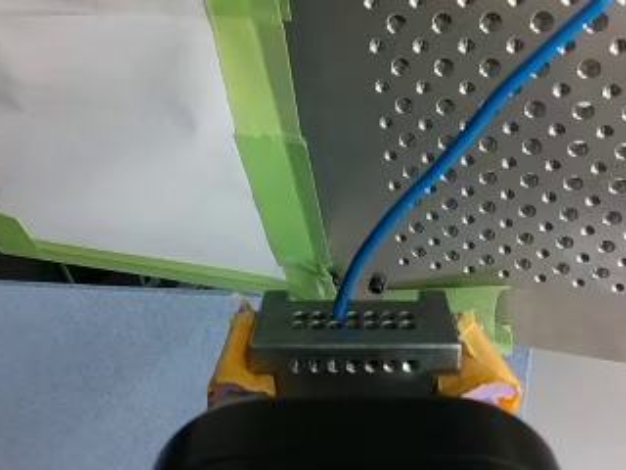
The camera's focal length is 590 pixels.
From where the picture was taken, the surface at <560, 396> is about 17 inches away.
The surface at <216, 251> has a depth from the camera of 17 inches.
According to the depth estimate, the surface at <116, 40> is 13 inches from the camera.
